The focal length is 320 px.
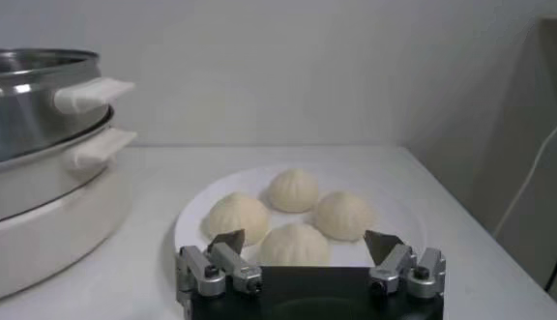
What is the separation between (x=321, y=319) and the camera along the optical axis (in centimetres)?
12.5

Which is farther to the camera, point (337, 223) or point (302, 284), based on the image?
point (337, 223)

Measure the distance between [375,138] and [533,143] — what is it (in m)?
0.387

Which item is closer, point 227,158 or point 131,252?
point 131,252

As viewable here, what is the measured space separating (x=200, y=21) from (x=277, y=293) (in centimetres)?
55.7

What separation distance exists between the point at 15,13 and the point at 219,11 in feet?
1.182

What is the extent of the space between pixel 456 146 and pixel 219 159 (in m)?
0.540

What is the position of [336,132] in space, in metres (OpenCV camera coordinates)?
(0.127, -0.060, 0.692)

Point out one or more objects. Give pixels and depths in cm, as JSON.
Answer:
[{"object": "plate", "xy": [195, 229], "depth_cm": 40.7}, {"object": "steamer", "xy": [30, 108], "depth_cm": 28.5}]

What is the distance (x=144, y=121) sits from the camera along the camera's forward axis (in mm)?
667

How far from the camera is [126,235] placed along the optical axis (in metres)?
0.416

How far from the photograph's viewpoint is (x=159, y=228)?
0.430m

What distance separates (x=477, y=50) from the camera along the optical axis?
2.028 feet

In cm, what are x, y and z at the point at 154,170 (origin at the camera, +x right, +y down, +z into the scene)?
(-22.0, 1.9, 57.0)

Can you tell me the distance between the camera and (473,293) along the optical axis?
1.124ft

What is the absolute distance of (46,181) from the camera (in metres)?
0.314

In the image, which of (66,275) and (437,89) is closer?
(66,275)

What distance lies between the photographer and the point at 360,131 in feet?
2.273
